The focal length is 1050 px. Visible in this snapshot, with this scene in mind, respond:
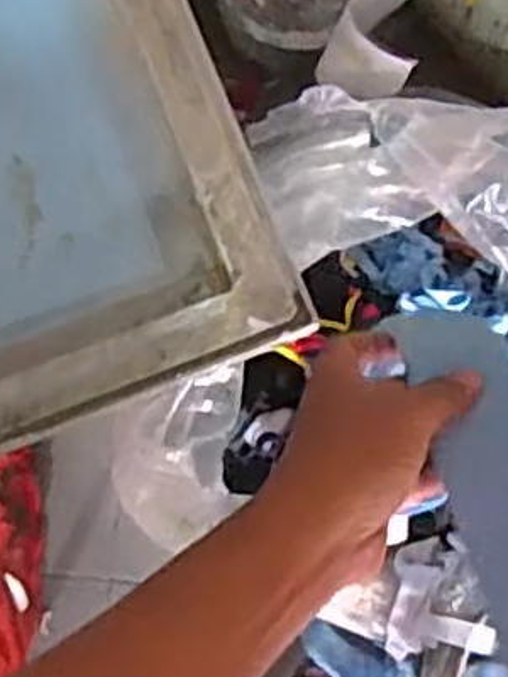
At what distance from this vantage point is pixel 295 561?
1.356ft

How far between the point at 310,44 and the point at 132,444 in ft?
1.90

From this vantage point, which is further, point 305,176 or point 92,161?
point 305,176

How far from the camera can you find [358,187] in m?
1.07

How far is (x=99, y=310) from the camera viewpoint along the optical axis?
0.67 meters

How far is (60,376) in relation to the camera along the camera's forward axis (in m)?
0.65

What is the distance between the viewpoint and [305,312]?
2.129 ft

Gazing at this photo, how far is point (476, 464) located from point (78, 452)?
3.095ft

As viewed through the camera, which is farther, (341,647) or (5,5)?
(341,647)

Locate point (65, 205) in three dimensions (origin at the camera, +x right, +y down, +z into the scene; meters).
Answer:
(-0.124, -0.088, 0.690)

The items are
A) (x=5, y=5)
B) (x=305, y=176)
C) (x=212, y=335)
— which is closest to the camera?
(x=212, y=335)

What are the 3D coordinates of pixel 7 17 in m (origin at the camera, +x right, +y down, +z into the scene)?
(-0.171, -0.222, 0.715)

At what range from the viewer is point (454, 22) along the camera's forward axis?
4.397 feet

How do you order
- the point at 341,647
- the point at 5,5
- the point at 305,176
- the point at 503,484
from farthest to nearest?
the point at 341,647
the point at 305,176
the point at 5,5
the point at 503,484

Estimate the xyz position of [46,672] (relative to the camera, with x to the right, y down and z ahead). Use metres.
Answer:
(-0.070, 0.112, 0.373)

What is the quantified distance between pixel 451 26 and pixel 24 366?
0.91 m

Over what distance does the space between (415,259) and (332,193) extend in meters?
0.11

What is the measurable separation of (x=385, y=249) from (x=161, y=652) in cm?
74.8

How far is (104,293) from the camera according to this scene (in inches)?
26.56

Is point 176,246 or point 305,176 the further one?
point 305,176

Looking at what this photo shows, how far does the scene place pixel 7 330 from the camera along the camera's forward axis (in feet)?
2.19

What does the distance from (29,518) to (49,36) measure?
788mm

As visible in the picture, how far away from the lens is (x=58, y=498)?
1360 mm
